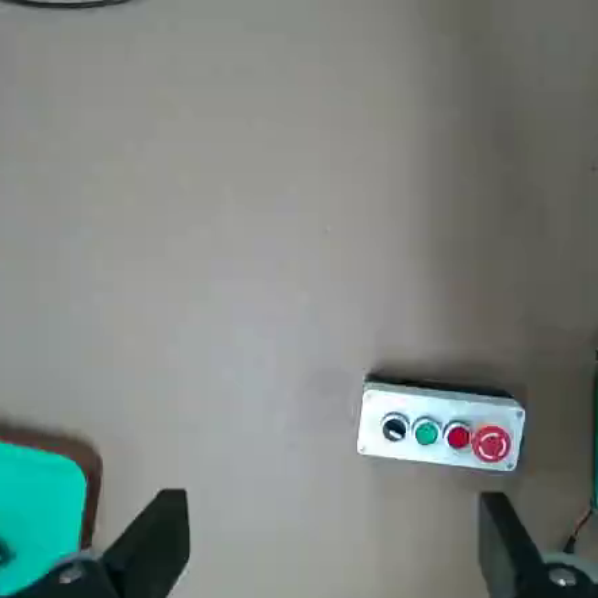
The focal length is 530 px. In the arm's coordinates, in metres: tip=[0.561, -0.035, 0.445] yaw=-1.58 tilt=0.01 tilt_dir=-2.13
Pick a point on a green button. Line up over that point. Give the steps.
Green button: pixel (426, 432)
Where the gripper would land: (359, 324)
Offset right in the picture ≈ 0.069 m
Offset up in the picture ≈ -0.104 m
Picture right, in the arm's axes = (cos(yaw), sin(yaw)) = (cos(-1.58), sin(-1.58)) = (-0.009, -1.000)
Picture up, in the arm's axes = (-sin(yaw), cos(yaw)) = (1.000, -0.009)
Move = offset right * picture right + offset up * picture up = 0.069 * (-0.009, -1.000) + (-0.104) * (1.000, -0.009) = (-0.105, -0.068) m
New position = tip + move = (0.561, -0.035) + (-0.105, -0.068) = (0.456, -0.103) m
Distance to move = sqrt((-0.105)^2 + (-0.068)^2) = 0.125 m
Lined up already (within 0.02 m)? 0.125 >= 0.02, so no
